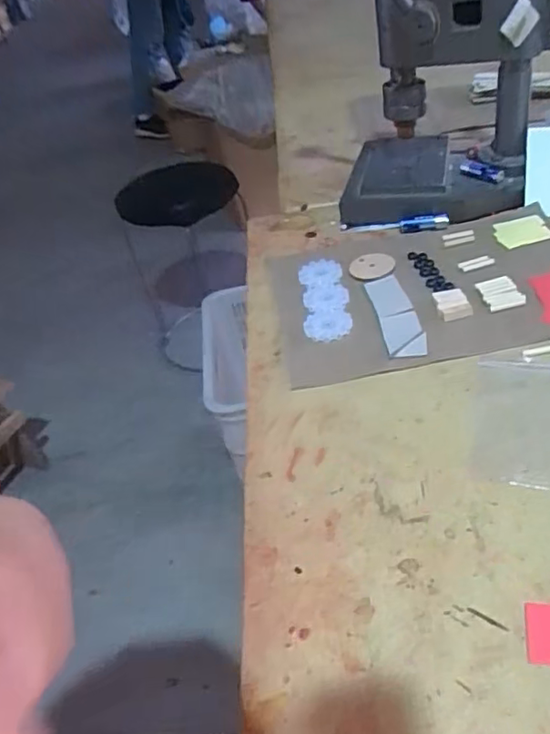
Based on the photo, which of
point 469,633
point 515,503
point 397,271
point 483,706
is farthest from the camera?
point 397,271

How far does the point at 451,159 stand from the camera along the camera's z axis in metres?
0.66

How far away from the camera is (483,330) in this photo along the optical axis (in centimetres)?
45.6

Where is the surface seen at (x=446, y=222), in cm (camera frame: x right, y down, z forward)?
(17.7, -14.6, 59.6)

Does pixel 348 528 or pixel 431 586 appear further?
pixel 348 528

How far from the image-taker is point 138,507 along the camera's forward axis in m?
1.42

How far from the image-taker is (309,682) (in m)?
0.27

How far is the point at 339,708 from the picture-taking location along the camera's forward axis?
10.27 inches

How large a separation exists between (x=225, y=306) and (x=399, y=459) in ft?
3.44

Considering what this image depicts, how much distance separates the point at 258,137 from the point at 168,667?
163.7 centimetres

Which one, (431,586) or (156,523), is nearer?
(431,586)

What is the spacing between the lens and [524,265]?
1.683 ft

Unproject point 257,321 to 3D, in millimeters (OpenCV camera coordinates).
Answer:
(-12, -37, 520)

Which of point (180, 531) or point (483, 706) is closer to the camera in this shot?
point (483, 706)

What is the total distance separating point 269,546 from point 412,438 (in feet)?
0.39

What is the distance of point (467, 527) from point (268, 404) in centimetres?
17.5

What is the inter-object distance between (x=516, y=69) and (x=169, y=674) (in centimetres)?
105.5

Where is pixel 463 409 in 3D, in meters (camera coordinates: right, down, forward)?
(0.131, 0.030, 0.396)

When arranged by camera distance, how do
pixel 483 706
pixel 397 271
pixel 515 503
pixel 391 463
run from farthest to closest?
pixel 397 271
pixel 391 463
pixel 515 503
pixel 483 706

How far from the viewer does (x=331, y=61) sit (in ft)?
3.88

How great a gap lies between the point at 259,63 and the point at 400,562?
188.5cm

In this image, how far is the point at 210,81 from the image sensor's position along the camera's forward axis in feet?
6.89

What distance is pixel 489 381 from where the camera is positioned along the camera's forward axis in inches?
16.22
